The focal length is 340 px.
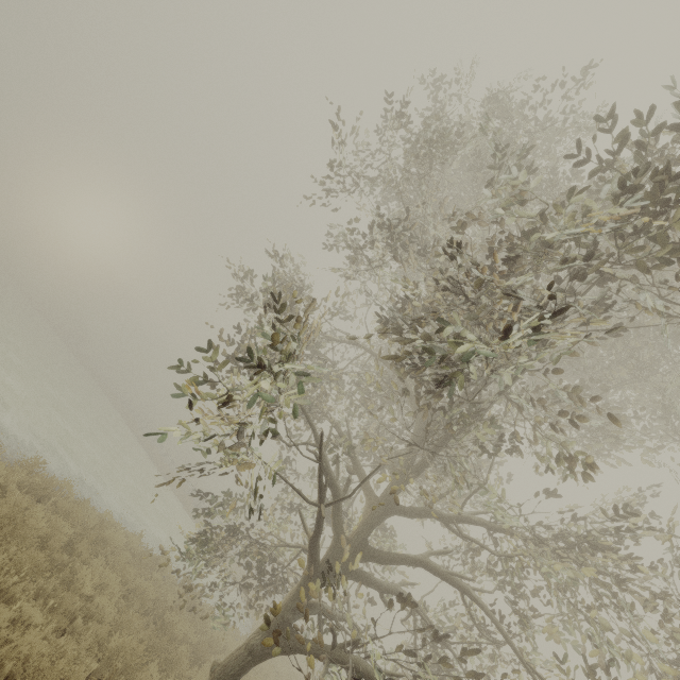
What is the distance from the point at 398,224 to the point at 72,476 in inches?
577

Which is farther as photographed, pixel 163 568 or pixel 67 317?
pixel 67 317

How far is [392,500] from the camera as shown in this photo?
7.34 metres

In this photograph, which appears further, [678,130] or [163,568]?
[163,568]

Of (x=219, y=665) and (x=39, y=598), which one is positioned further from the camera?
(x=39, y=598)

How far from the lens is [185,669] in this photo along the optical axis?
7.50 m

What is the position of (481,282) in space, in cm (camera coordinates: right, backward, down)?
(134, -322, -55)

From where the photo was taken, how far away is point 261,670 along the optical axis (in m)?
11.4

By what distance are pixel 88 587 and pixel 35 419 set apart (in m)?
11.8

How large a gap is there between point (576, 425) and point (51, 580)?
9.43 meters

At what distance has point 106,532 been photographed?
9.14m

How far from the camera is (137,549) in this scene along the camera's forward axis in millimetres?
10812

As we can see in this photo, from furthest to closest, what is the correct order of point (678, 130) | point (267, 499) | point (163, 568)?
point (267, 499) → point (163, 568) → point (678, 130)

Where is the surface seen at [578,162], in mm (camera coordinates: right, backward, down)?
(2764, -3939, -2062)

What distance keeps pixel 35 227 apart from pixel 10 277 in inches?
735

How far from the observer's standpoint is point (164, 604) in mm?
9312

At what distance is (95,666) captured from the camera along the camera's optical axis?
5.43m

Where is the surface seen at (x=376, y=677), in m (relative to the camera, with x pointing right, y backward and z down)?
(0.50, -4.59, 4.56)

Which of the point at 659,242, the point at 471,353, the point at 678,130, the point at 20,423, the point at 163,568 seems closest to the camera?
the point at 471,353

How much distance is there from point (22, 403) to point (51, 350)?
2974 centimetres
